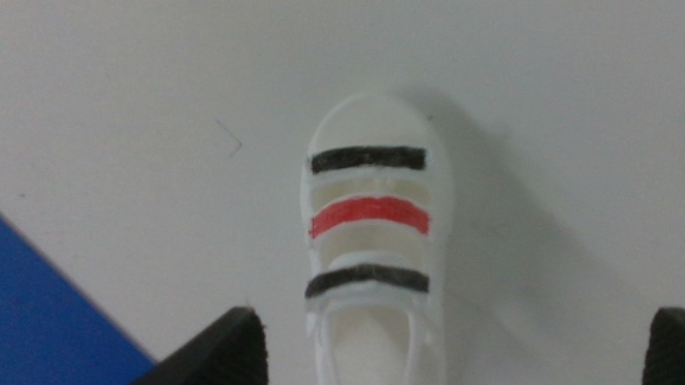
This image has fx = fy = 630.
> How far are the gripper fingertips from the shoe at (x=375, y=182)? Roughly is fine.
around 4 in
